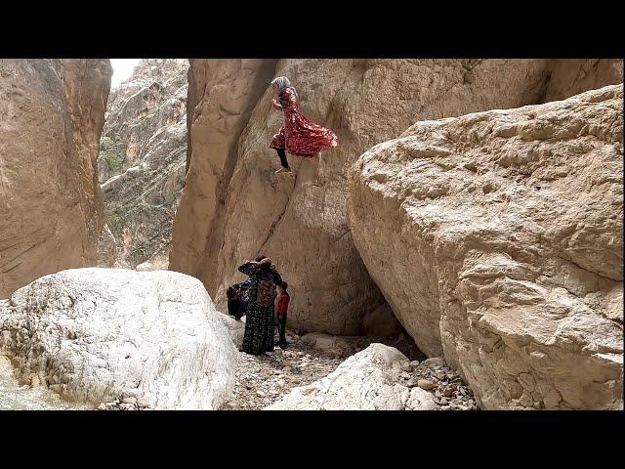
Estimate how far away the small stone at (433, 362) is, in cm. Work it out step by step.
Edges: (422, 362), (445, 361)
Real size ≈ 21.1 cm
Size in the image = √((445 − 422)² + (362 − 361)²) = 23 px
Focal length ≈ 460 px
Distance from the camera = focal length × real size / size in the image = 460 × 21.1 / 23 = 422.0 cm
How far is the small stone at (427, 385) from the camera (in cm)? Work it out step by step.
Edges: (417, 382), (436, 386)
Real size ≈ 16.2 cm
Size in the image = √((436 − 417)² + (386 − 382)²) = 19 px
Distance from the camera = focal length × real size / size in the image = 460 × 16.2 / 19 = 392.2 cm
